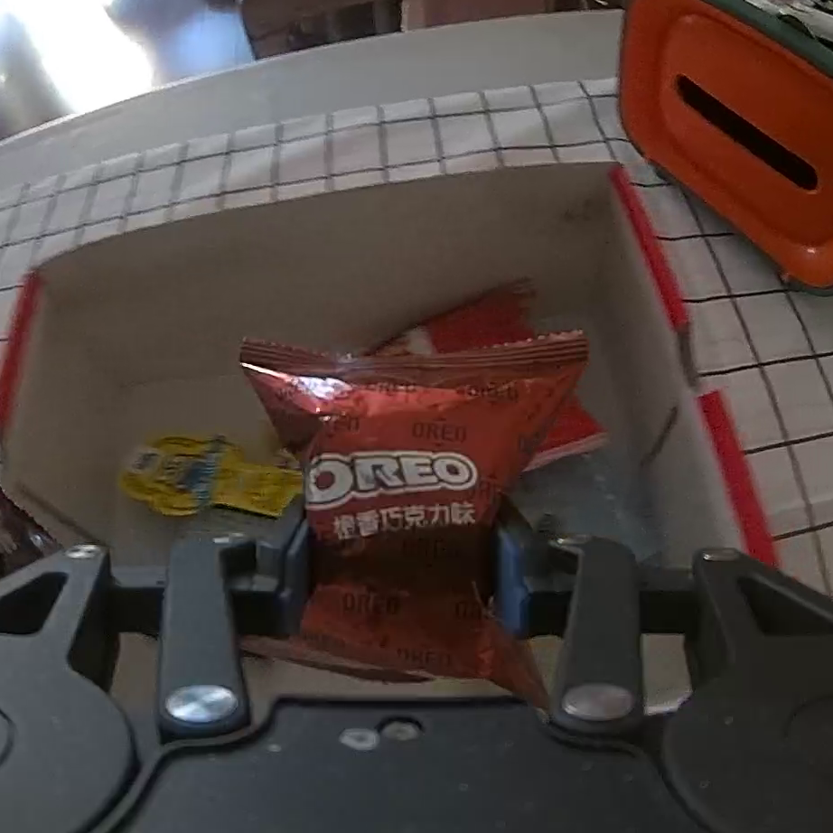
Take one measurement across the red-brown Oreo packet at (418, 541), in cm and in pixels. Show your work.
Physical span ~ 6.6 cm
Endpoints: (414, 354), (422, 677)
Span in the image = sqrt((422 - 414)**2 + (677 - 354)**2) = 323 px
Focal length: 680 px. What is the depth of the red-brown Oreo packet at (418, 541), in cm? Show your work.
Distance = focal length * physical span / span in the image = 680 * 6.6 / 323 = 13.9 cm
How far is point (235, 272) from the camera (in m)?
0.30
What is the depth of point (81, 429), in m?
0.31
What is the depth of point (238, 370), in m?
0.36
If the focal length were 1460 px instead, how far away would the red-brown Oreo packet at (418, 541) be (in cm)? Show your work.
Distance = focal length * physical span / span in the image = 1460 * 6.6 / 323 = 29.8 cm
